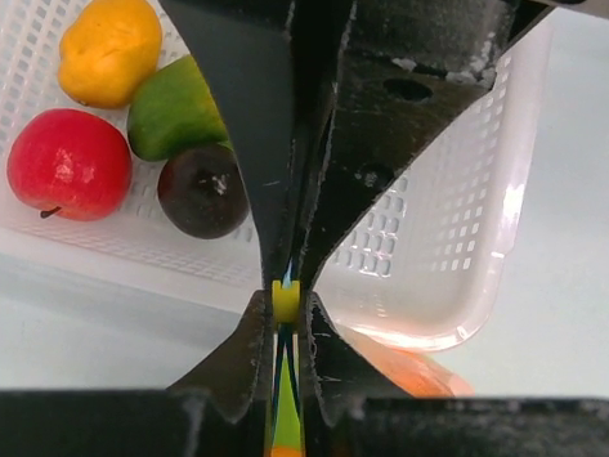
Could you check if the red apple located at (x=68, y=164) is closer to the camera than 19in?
yes
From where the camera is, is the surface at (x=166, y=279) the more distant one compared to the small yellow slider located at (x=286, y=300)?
yes
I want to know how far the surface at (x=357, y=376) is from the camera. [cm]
9cm from the camera.
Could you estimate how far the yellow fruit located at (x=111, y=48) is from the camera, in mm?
Somewhere near 335mm.
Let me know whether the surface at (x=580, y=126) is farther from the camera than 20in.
no
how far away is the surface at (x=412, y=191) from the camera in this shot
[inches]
About 14in.
